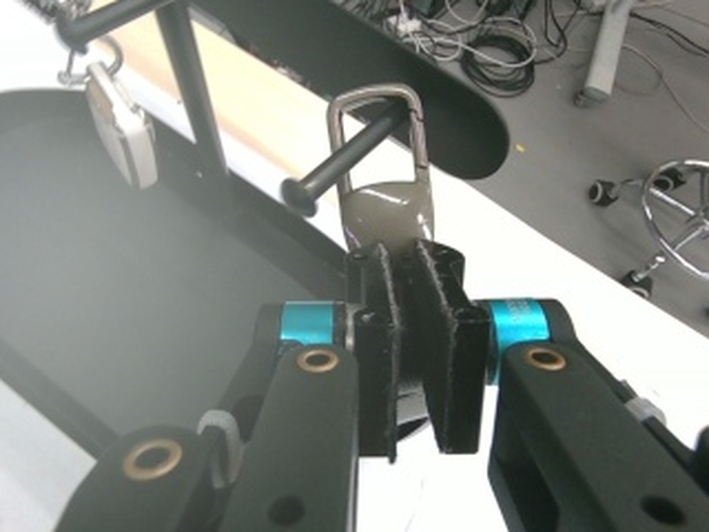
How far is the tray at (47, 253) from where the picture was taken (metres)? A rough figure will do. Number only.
0.27
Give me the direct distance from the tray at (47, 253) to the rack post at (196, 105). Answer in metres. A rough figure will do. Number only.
0.14
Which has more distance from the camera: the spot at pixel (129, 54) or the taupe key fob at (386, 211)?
spot at pixel (129, 54)
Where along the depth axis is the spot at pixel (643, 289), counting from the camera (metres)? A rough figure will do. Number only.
1.02
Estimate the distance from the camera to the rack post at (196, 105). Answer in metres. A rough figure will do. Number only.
0.21
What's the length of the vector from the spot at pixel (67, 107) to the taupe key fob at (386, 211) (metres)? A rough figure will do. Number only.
0.29
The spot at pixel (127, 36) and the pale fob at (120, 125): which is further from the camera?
spot at pixel (127, 36)
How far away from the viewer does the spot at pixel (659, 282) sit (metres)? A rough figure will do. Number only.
1.05
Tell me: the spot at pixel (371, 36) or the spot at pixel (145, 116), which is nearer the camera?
spot at pixel (371, 36)
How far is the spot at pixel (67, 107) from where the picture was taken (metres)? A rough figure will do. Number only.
0.30
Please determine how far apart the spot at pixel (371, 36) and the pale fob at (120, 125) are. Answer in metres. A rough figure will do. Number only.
0.12
